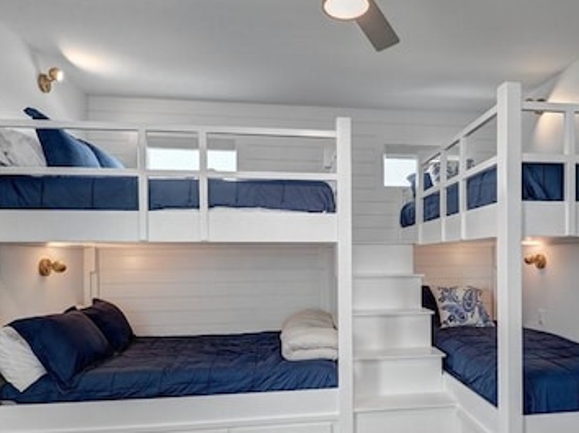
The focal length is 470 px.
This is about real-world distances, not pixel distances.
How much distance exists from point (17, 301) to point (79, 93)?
198 cm

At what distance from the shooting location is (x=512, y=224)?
7.23 ft

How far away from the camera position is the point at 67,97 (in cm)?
410

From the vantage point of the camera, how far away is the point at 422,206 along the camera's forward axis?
3741mm

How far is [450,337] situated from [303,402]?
4.08 ft

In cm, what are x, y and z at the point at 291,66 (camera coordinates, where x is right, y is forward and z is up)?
(5, 363, 110)

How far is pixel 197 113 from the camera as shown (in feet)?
14.7

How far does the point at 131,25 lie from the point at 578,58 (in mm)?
3084

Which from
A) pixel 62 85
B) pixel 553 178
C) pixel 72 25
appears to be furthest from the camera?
pixel 62 85

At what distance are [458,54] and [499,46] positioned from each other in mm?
280

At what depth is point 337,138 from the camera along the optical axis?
291 centimetres

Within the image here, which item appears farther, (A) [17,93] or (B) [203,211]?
(A) [17,93]

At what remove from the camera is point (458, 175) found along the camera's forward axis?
2836mm

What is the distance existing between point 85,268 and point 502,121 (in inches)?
138

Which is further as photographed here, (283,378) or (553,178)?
(283,378)

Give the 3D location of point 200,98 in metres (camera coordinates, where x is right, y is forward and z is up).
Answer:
(-0.76, 4.46, 1.03)

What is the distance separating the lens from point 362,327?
124 inches

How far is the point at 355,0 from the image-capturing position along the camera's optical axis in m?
1.98

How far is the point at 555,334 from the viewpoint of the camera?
342cm

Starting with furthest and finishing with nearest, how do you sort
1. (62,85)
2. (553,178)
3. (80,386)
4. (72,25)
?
(62,85)
(72,25)
(80,386)
(553,178)

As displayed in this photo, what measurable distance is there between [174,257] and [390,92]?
7.87 ft

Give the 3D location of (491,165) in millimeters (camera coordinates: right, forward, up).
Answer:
(1089, 2418, 266)
